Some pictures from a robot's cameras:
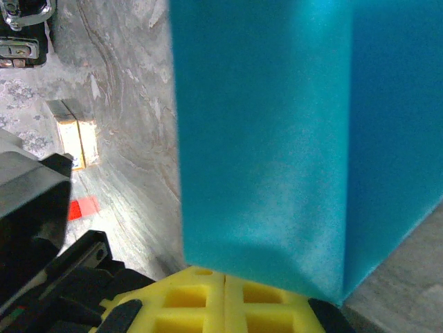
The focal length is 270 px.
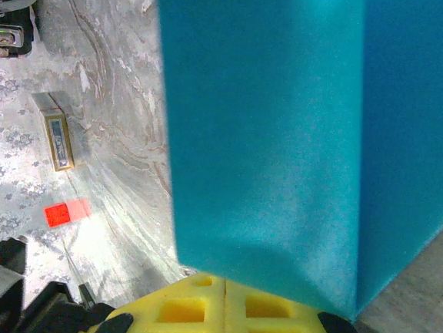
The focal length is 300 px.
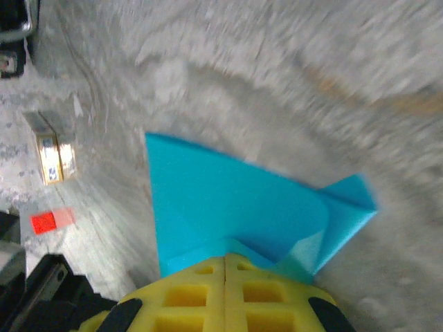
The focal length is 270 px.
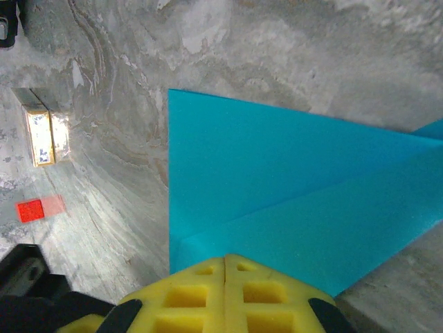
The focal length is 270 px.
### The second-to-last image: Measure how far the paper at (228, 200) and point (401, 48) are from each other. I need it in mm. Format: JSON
{"estimate_mm": 61}

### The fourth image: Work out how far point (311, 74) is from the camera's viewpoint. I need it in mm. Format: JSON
{"estimate_mm": 61}

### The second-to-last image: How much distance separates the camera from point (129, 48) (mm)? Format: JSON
{"estimate_mm": 120}

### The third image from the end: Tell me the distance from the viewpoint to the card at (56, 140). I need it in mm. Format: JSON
{"estimate_mm": 291}

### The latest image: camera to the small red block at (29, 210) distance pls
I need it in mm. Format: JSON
{"estimate_mm": 411}

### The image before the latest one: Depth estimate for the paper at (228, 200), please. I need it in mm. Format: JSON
{"estimate_mm": 89}

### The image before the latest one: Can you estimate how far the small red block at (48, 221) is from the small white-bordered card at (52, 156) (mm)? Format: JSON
{"estimate_mm": 215}

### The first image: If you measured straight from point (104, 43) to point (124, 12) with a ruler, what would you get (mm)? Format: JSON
{"estimate_mm": 39}

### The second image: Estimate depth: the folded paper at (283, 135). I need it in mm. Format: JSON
{"estimate_mm": 57}

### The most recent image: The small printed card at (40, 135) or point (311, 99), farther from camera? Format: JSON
{"estimate": "small printed card at (40, 135)"}

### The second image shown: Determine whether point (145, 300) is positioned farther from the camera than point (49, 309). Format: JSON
{"estimate": false}

